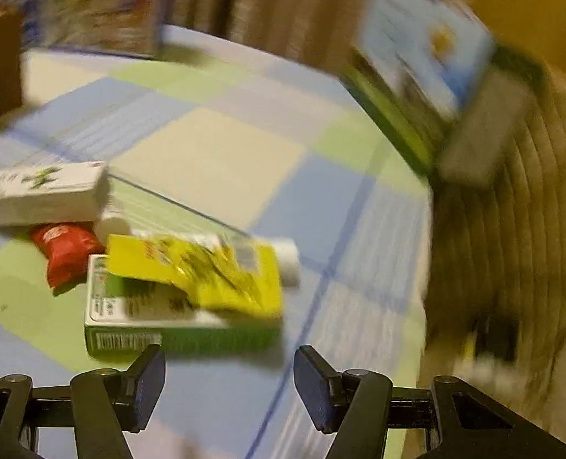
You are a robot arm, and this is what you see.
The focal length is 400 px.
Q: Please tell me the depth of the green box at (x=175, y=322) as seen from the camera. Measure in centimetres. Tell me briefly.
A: The green box at (x=175, y=322) is at a depth of 20.7cm.
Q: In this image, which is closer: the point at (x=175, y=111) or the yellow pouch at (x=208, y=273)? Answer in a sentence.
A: Of the point at (x=175, y=111) and the yellow pouch at (x=208, y=273), the lower depth value goes to the yellow pouch at (x=208, y=273).
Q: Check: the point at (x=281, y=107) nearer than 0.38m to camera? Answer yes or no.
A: No.
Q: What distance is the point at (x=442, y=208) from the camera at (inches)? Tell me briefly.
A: The camera is separated from the point at (x=442, y=208) by 25.3in.
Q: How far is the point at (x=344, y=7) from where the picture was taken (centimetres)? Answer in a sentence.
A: The estimated depth of the point at (x=344, y=7) from the camera is 135.0cm.
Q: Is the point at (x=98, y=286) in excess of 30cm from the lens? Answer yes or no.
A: No.
